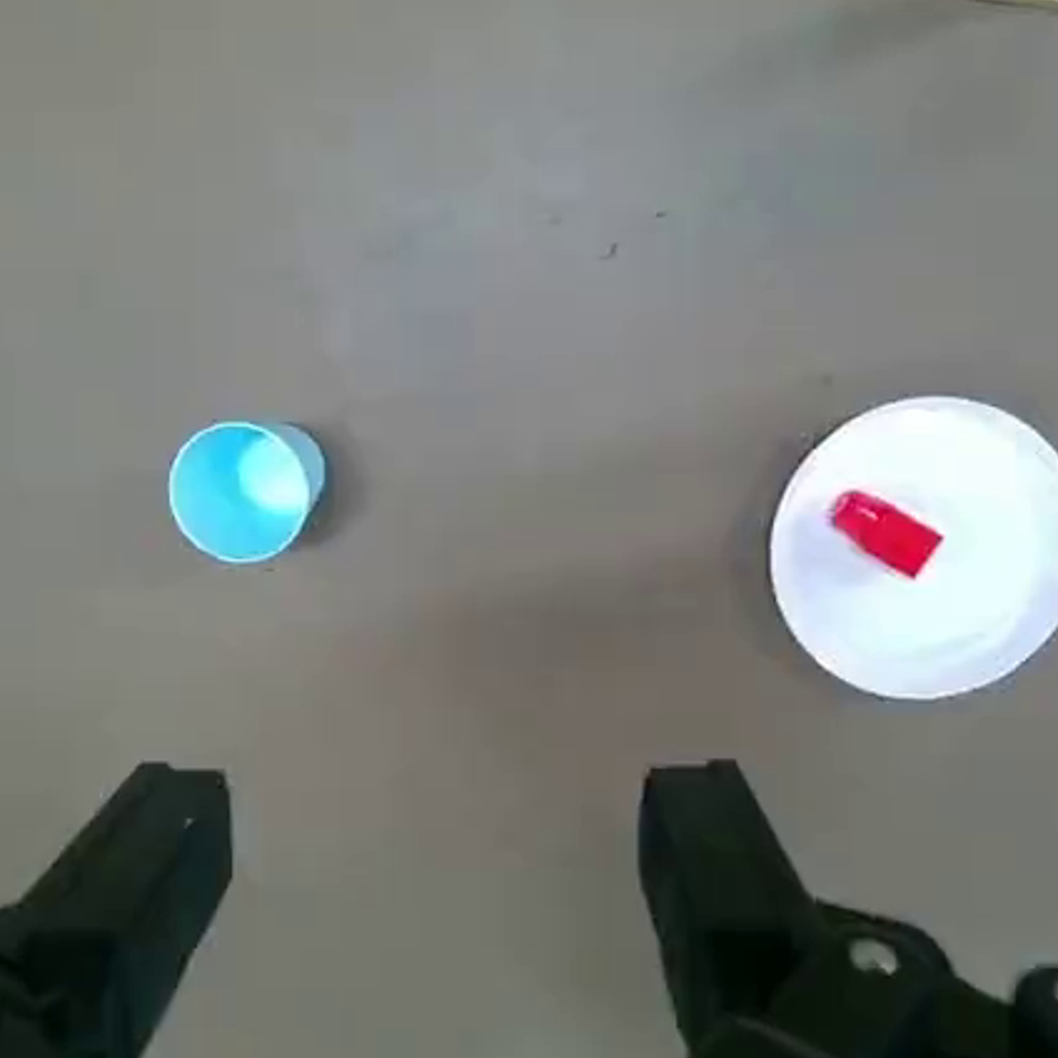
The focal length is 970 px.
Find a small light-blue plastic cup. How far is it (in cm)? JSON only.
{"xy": [243, 480], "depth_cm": 59.4}
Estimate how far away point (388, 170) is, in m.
0.565
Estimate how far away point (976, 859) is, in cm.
62.1
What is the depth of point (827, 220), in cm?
55.9
